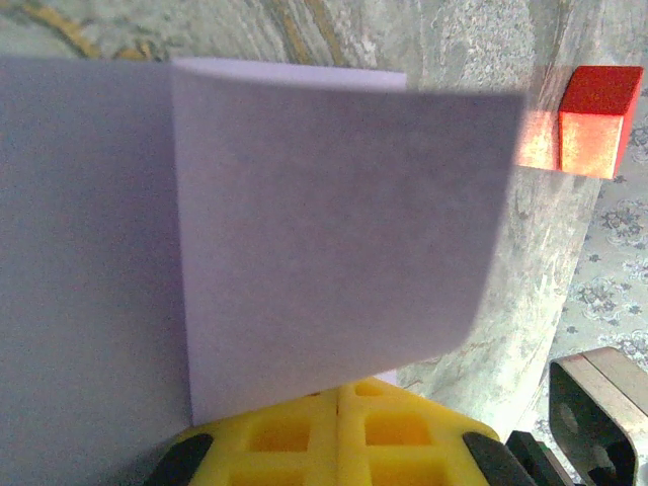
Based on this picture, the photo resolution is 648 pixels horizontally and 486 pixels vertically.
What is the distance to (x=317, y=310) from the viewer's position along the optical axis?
61 millimetres

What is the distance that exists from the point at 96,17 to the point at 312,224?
1.30 inches

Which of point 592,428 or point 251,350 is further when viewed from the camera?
point 592,428

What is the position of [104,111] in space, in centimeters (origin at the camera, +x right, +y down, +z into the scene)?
(-2.4, -1.4, 4.2)

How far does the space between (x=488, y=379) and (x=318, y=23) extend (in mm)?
254

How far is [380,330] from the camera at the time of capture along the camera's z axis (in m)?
0.067

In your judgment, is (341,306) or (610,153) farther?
(610,153)

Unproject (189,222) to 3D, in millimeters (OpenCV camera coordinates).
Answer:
(-18, -3, 50)

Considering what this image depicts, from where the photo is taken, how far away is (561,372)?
0.139 metres

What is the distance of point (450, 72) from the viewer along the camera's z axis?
10.3 centimetres

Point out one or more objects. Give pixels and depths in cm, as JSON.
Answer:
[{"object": "small red block", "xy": [597, 116], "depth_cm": 19.7}, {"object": "folded sheet", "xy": [334, 233], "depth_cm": 5.6}]

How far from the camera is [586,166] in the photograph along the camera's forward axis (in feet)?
0.767

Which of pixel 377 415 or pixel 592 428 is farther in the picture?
pixel 592 428

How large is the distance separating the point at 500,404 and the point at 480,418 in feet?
0.219

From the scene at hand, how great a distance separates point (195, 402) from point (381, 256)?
0.037 metres

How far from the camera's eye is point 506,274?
0.711ft

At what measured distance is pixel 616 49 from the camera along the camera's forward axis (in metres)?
0.298

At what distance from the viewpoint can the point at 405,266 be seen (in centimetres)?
6.2
